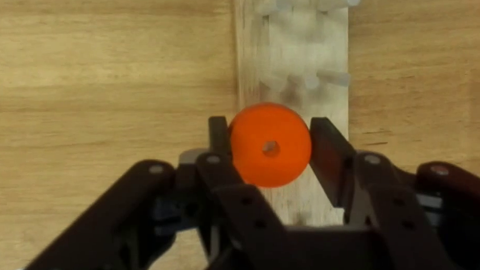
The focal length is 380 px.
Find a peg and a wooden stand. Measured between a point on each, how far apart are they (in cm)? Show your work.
Peg: at (342, 1), depth ≈ 17.3 cm
Wooden stand: at (291, 40), depth ≈ 19.2 cm
Gap across the image ≈ 2.4 cm
Depth gap = 19.2 − 17.3 = 1.9 cm
Total distance = √(gap across the image² + depth gap²) = √(2.4² + 1.9²) = 3.1 cm
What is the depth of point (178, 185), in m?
0.120
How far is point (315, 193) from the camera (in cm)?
20.1
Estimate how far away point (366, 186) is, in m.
0.104
